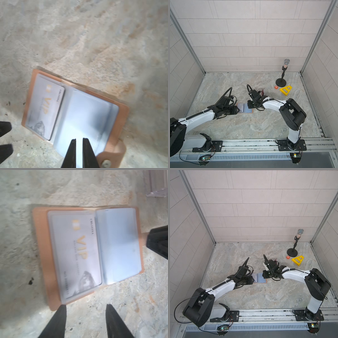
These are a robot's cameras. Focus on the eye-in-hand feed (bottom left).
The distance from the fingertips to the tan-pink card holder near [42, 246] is 7 cm.
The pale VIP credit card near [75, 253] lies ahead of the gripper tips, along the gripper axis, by 5 cm.
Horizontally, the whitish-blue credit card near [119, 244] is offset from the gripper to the right.
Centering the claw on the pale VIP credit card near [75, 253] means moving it 1 cm left and 3 cm up.
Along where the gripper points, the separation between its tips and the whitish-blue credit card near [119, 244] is 7 cm.
